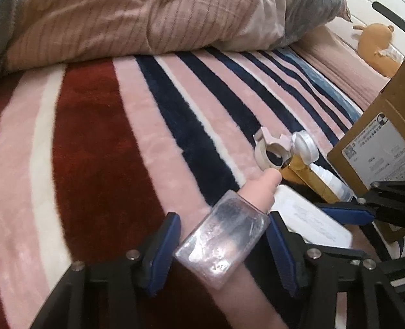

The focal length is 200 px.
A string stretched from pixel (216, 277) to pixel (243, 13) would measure 35.2 cm.
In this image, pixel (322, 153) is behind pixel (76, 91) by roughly 3.9 cm.
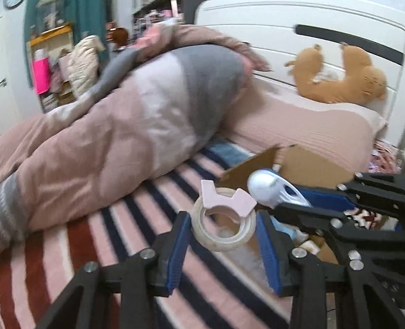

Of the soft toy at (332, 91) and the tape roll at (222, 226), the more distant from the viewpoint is the soft toy.
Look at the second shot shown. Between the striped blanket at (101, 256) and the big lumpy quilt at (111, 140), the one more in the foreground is the striped blanket.
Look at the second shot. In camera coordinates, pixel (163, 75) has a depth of 47.5 cm.
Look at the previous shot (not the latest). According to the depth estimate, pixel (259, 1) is 24.1 cm from the camera.
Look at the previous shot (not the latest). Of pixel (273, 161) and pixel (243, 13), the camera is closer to pixel (273, 161).
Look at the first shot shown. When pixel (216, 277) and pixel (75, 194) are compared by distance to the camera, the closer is pixel (216, 277).
